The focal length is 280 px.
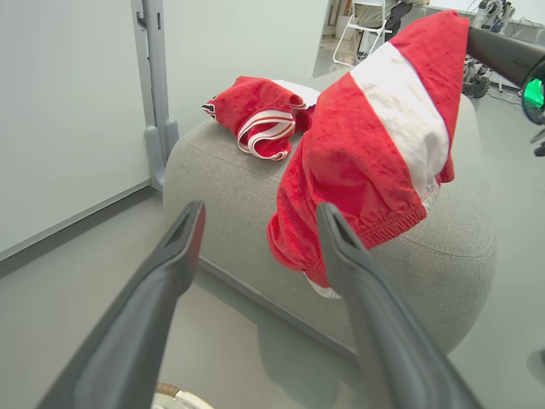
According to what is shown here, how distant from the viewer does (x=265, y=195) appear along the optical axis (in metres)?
0.419

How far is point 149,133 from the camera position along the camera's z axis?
0.715 metres

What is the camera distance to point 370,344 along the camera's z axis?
6.6 centimetres

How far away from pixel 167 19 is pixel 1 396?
0.816 meters

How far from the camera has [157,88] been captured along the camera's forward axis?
0.692 m

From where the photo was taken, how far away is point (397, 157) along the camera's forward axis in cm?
19.3

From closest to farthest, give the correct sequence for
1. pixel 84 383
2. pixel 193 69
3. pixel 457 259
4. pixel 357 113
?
1. pixel 84 383
2. pixel 357 113
3. pixel 457 259
4. pixel 193 69

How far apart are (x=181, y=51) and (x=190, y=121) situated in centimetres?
20.5

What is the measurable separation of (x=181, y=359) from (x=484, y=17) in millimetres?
3222

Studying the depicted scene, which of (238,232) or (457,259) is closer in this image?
(457,259)

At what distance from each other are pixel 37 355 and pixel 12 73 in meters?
0.498

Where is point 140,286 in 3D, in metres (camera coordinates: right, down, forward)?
(-0.034, 0.021, 0.069)

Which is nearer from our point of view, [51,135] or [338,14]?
[51,135]

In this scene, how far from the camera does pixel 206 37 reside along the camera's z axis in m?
0.757

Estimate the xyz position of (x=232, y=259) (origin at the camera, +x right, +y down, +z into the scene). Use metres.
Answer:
(-0.070, 0.097, 0.494)

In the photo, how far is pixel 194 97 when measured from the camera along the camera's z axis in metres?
0.813

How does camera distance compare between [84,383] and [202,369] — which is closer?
[84,383]

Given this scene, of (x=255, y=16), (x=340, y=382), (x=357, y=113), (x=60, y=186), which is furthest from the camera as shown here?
(x=255, y=16)

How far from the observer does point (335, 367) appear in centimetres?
53.7

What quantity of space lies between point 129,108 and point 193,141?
0.287m

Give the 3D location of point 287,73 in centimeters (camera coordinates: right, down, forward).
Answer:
(6.6, -58.8, 123.1)

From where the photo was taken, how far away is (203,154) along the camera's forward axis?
46.8cm

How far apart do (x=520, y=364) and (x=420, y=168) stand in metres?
0.681
